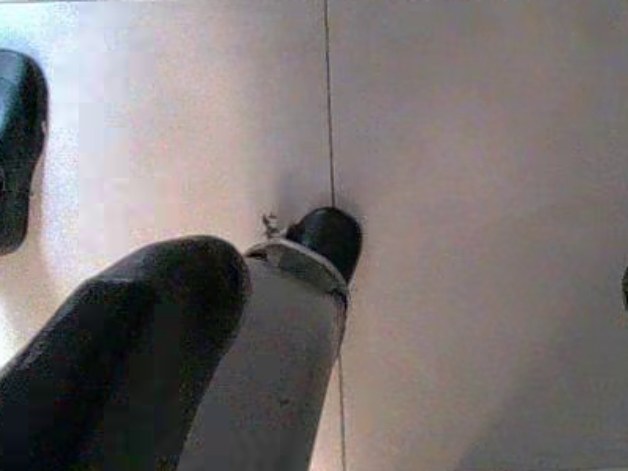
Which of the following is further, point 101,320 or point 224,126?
point 224,126

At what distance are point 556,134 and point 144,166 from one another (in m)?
0.394

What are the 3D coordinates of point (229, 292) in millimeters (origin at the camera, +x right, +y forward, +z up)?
(-13, 103, -9)

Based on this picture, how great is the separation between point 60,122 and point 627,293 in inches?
23.77

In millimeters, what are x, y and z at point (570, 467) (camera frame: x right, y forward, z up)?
(254, 619, -229)

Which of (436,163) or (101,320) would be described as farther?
(436,163)

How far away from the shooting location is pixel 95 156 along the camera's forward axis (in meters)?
0.618

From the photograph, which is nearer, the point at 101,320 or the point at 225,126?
the point at 101,320

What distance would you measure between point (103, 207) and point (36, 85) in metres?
0.127

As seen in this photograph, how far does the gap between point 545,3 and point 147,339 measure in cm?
60.2

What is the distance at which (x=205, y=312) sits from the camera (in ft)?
0.308

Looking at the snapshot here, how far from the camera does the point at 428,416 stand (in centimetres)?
62.6

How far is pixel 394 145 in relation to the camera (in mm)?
598

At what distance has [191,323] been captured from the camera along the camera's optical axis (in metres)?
0.088

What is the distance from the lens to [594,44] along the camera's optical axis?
57.8 centimetres

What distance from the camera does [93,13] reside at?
0.604 m

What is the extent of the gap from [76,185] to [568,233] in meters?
0.473

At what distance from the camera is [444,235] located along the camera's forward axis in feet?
1.983

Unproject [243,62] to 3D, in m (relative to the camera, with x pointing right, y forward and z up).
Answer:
(-0.066, 0.599, 0.163)

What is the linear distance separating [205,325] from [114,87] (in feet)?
1.852

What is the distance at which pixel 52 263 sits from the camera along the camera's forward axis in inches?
24.93
